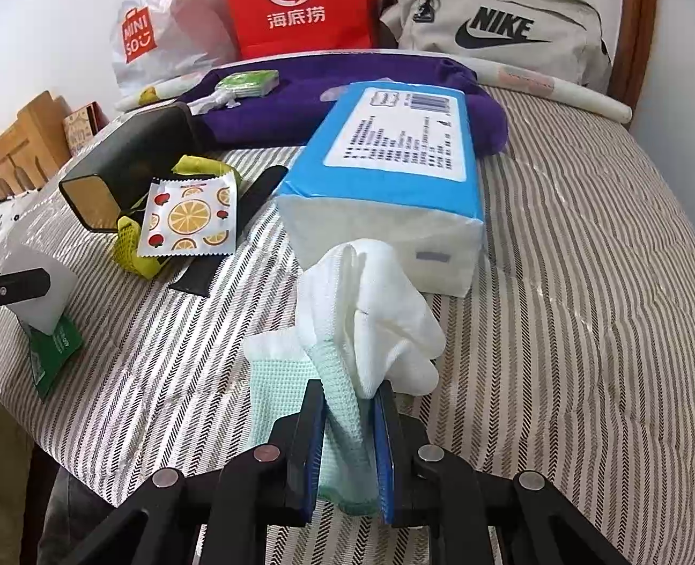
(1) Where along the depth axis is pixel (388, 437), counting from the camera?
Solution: roughly 8.0 cm
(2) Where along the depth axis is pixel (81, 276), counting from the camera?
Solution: roughly 20.6 cm
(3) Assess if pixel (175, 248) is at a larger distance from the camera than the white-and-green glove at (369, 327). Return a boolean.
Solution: true
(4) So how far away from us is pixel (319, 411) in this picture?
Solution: roughly 9.2 cm
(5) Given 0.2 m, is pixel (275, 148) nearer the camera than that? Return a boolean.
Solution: false
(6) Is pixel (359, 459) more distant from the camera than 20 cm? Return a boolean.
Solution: false
